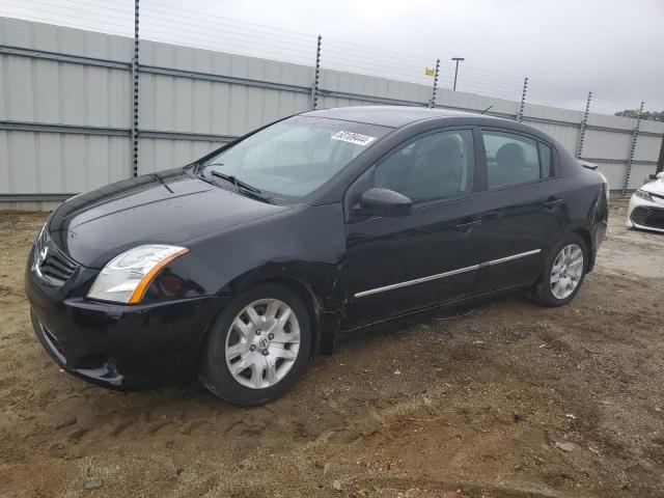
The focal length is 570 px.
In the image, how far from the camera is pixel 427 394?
3330 millimetres

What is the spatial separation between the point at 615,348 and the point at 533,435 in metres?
1.69

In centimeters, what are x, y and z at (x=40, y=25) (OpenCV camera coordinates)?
(-383, -295, 749)

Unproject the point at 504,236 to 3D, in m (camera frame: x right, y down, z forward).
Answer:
(1.26, -0.09, 4.15)

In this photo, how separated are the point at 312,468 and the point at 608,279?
4860 millimetres

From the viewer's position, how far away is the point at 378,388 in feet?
11.0

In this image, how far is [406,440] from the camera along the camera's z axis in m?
2.84

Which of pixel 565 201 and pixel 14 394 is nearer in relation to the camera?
pixel 14 394

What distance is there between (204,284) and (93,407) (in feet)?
3.13

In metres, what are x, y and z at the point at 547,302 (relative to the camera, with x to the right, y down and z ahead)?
(1.85, 0.46, 4.89)

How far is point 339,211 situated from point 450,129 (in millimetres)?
1216

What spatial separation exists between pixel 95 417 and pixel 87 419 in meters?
0.04

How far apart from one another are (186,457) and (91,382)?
57 cm

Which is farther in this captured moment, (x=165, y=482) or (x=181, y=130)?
(x=181, y=130)

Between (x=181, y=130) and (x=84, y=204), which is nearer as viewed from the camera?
(x=84, y=204)

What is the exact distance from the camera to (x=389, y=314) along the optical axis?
358 centimetres

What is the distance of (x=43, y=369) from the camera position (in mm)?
3324

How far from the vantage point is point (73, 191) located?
8.17 m

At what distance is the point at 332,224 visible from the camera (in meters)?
3.20

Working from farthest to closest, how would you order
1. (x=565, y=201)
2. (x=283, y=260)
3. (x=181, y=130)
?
(x=181, y=130) → (x=565, y=201) → (x=283, y=260)

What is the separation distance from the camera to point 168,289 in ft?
8.65

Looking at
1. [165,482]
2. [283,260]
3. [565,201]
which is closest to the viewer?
[165,482]

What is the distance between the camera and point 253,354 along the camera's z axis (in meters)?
2.96
